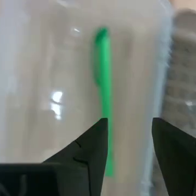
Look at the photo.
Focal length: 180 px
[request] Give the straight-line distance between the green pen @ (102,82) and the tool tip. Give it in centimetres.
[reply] 7 cm.
